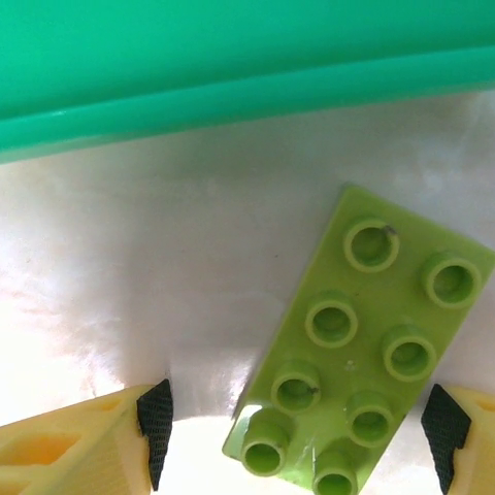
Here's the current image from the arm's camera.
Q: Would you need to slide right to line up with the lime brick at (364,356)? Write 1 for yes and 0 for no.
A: 1
